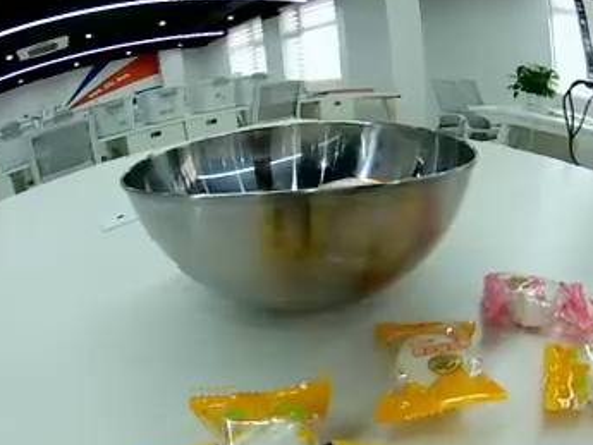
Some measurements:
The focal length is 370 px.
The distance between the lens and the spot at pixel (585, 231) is 283 millimetres.
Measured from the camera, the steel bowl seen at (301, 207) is 119 millimetres away.
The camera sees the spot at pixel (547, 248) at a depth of 255 millimetres.
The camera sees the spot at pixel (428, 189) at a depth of 128 millimetres.
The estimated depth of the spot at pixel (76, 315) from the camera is 216 millimetres.
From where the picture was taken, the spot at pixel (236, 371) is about 163 millimetres away.
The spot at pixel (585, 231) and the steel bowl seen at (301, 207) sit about 335 millimetres from each other.
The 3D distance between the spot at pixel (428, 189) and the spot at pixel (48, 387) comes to 211 millimetres.
